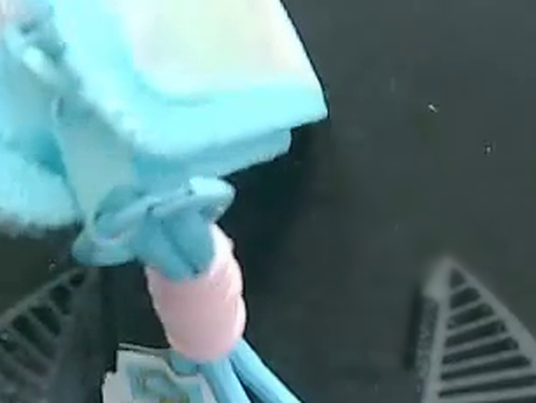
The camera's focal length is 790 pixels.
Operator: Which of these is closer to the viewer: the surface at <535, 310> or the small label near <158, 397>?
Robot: The small label near <158, 397>
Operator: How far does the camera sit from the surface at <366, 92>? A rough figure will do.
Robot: Approx. 28 cm
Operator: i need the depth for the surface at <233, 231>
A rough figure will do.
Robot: Approx. 23 cm
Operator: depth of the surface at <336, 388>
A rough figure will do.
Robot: Approx. 22 cm
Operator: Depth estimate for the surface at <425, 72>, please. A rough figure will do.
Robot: Approx. 30 cm
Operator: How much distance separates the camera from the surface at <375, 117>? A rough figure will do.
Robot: Approx. 28 cm
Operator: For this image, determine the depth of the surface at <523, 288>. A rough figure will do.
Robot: Approx. 26 cm
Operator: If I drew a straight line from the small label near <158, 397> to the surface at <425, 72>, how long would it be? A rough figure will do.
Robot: Approx. 19 cm
